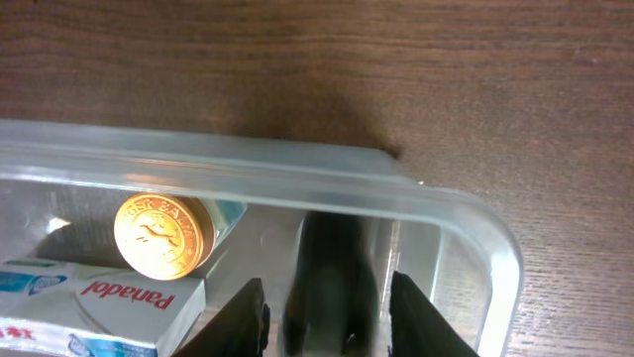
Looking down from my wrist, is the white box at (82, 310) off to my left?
yes
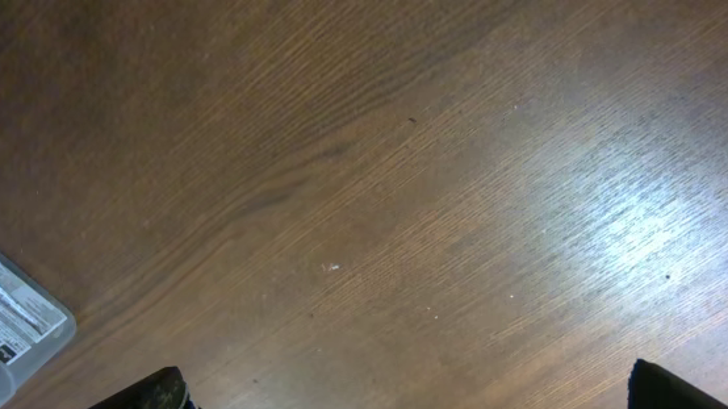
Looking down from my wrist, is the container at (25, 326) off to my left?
yes
